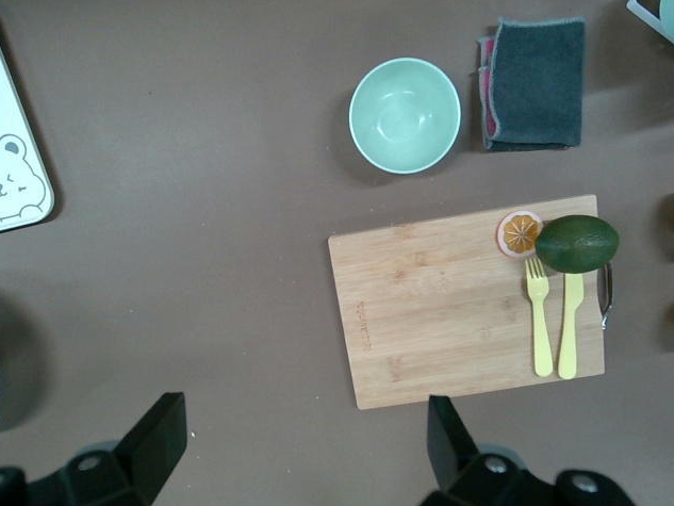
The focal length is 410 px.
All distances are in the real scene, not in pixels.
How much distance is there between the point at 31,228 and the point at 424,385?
55.3cm

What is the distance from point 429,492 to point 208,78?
2.070ft

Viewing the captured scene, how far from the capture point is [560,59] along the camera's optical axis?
460 millimetres

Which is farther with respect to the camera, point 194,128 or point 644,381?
point 644,381

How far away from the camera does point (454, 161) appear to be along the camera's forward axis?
0.50 m

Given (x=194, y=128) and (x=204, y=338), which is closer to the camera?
(x=194, y=128)

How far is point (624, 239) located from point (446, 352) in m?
0.26

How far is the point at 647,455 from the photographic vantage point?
56.5cm

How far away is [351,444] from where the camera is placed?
57.6 cm

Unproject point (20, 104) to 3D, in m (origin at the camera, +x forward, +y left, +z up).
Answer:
(0.500, 0.386, 0.181)

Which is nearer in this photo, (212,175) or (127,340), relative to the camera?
(212,175)

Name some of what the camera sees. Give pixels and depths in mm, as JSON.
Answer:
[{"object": "folded dark grey cloth", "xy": [535, 85], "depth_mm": 465}, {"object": "dried orange slice", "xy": [519, 233], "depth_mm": 495}, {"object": "cream bear-print tray", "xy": [16, 184], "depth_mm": 517}, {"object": "wooden cutting board", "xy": [442, 307], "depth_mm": 520}, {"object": "green avocado", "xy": [577, 243], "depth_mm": 443}, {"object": "mint-green bowl", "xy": [405, 116], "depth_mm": 481}]

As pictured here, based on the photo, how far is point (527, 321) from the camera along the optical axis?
52.0 cm

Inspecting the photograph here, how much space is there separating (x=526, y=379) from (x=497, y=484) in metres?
0.50

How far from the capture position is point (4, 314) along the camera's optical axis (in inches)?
21.86

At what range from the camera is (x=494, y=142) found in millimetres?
478

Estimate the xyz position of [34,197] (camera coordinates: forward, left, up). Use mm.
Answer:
(519, 383, 70)

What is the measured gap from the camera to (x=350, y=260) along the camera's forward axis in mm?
512
